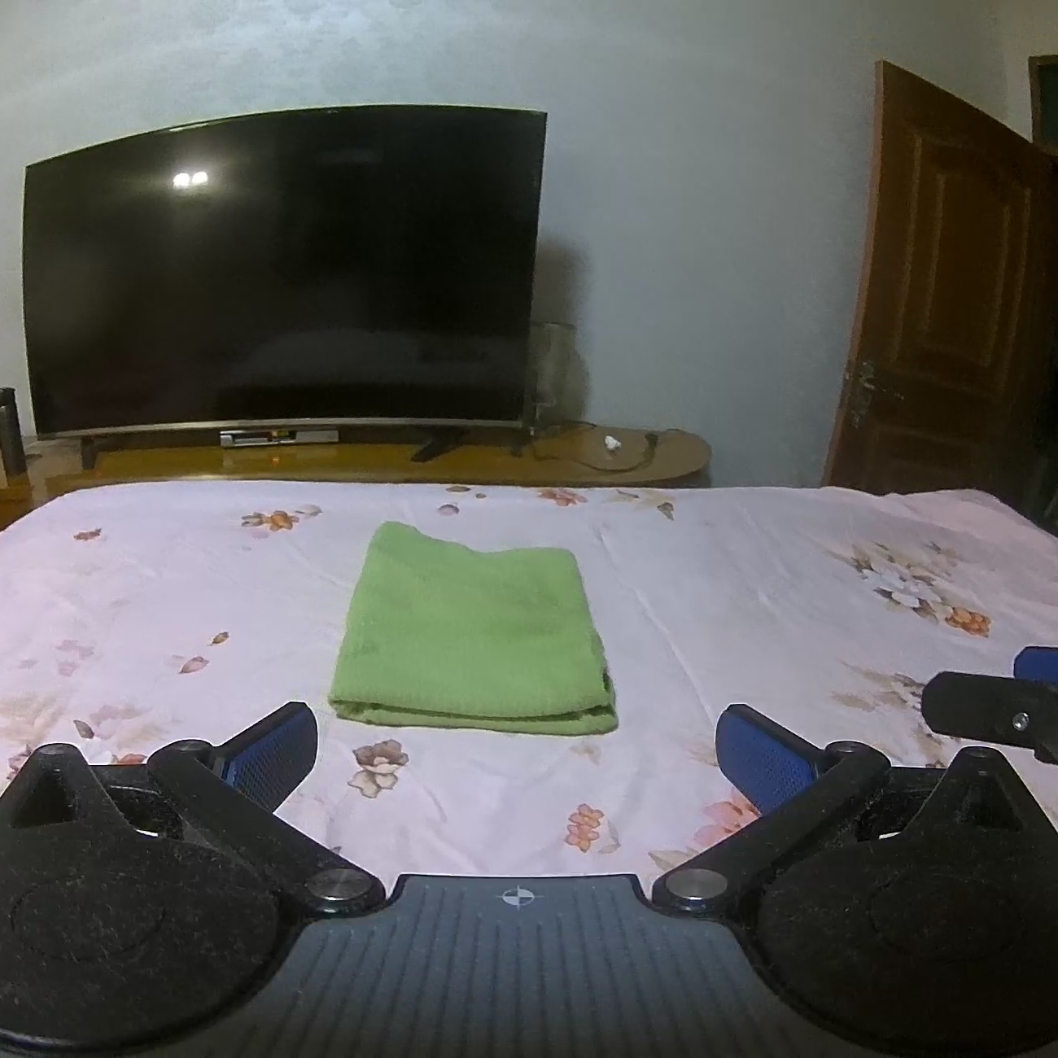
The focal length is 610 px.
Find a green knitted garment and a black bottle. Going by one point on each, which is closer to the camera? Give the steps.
Green knitted garment: at (474, 631), depth ≈ 58.0 cm
Black bottle: at (10, 428), depth ≈ 110.4 cm
Compare the depths: 58.0 < 110.4
Closer to the camera: green knitted garment
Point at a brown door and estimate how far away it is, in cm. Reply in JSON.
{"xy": [950, 286], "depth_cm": 130.8}
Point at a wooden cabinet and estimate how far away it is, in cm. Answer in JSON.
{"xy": [324, 465], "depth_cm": 120.7}
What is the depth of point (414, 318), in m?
1.177
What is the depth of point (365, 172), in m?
1.009
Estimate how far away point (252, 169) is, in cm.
96.0
